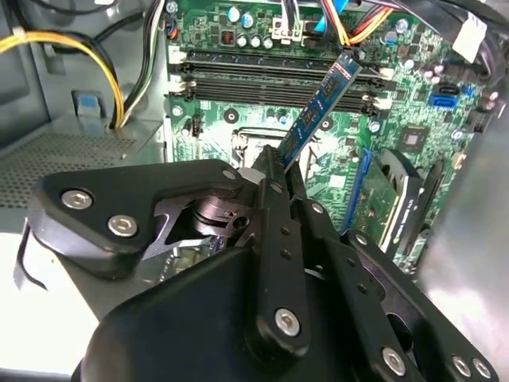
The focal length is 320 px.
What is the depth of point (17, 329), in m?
0.173
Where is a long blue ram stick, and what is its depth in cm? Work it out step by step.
Location: (342, 75)
Edge pixels: (283, 161), (352, 59)
Apparent size = √((352 − 283)² + (161 − 59)²) = 123 px
True size ≈ 5.6 cm
Distance from the camera = focal length × true size ÷ apparent size = 320 × 5.6 ÷ 123 = 14.6 cm
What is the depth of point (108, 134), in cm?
23.7
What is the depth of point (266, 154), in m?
0.159
